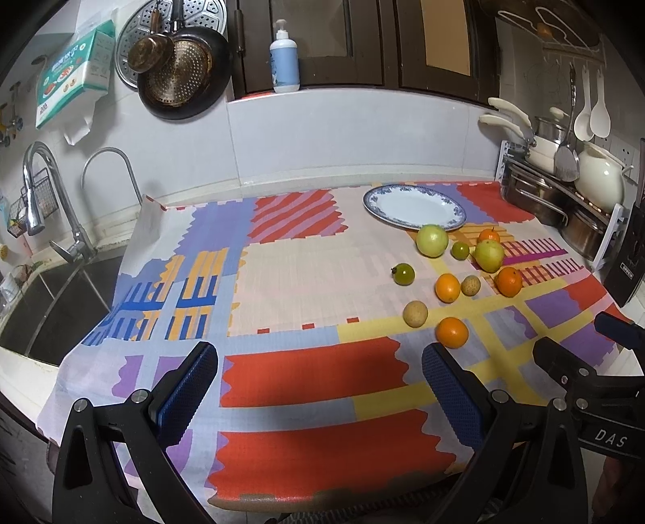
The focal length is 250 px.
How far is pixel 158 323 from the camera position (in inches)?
10.98

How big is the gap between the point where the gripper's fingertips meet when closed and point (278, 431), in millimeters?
117

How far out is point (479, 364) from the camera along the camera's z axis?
0.21 m

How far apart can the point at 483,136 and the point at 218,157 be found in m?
0.70

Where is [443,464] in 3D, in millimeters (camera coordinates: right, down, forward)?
(101, 156, 139)

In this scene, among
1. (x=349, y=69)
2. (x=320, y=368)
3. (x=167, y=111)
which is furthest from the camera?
(x=349, y=69)

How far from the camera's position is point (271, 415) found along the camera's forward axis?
19.1 cm

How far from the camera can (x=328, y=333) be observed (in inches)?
10.28

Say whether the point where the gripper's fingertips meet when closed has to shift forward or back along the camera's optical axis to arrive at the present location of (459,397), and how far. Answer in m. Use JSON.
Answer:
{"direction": "back", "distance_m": 0.062}

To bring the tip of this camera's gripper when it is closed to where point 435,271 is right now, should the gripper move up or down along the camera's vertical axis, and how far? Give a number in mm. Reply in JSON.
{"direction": "up", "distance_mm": 38}

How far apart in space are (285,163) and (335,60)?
0.975 feet

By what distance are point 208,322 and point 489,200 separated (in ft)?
2.25

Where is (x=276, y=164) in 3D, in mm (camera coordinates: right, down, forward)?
(-99, -251, 526)

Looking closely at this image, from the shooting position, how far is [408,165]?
0.55 m

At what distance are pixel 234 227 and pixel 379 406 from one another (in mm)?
409

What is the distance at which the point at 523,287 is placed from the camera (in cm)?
28.4

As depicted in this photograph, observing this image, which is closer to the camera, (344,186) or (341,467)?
(341,467)

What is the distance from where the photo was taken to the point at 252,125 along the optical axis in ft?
1.51

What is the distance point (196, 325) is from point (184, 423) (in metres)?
0.23

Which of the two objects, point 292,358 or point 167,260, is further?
point 167,260

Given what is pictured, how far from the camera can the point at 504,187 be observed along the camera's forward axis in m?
0.54

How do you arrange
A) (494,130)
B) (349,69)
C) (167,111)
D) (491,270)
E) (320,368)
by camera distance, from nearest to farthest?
(320,368) < (491,270) < (167,111) < (349,69) < (494,130)

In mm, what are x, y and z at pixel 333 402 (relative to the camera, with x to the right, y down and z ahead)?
(12, 114, 200)

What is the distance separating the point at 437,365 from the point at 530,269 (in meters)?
0.39

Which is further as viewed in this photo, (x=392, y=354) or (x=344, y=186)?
(x=344, y=186)

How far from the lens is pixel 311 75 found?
1.469 feet

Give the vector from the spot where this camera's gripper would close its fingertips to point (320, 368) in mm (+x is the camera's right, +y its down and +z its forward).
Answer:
(1, 57, 98)
